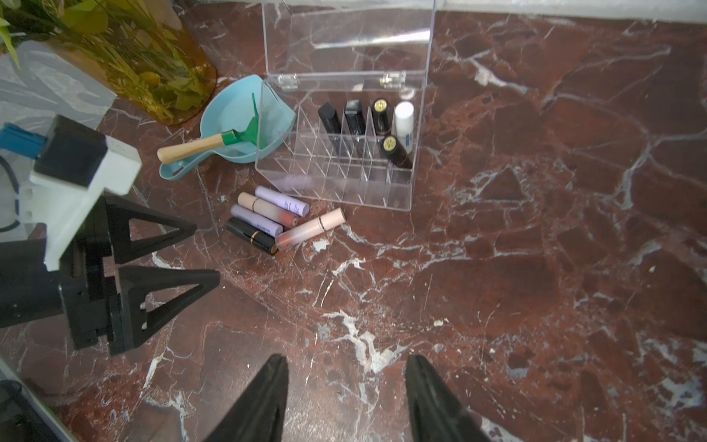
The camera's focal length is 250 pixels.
**Determine whether the teal scoop at (238, 114) is within 20 centimetres of the end-effector fingertips. Return a boolean.**
False

**From the end effector's own viewpoint, up or down to point at the wooden handle at (191, 147)?**
up

**How far does the arm still need to advance before the fingertips are even with the wooden handle at (191, 147)? Measure in cm. Leave out the unit.**
29.8

**Is the wooden handle at (191, 147) left or right of the robot hand?**
left

